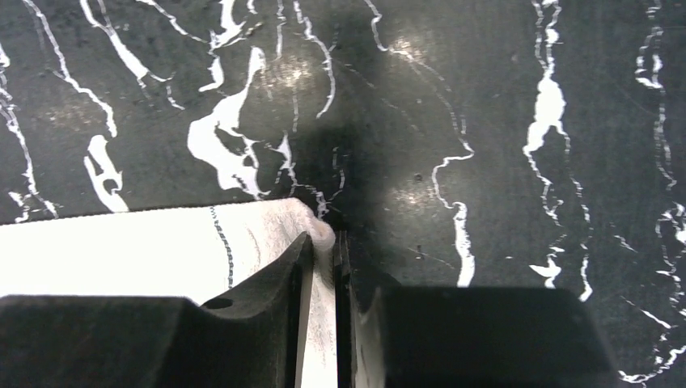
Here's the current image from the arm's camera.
- Give the 3D distance separating the point at (x=25, y=78) and the point at (x=270, y=158). Use meters.
- around 0.096 meters
- At what distance from the camera does the point at (x=513, y=271) appear? Use meters.
- around 0.157 meters
- In the actual world, the point at (x=230, y=251) is how far from the point at (x=513, y=271)? Use meters.
- around 0.126 meters
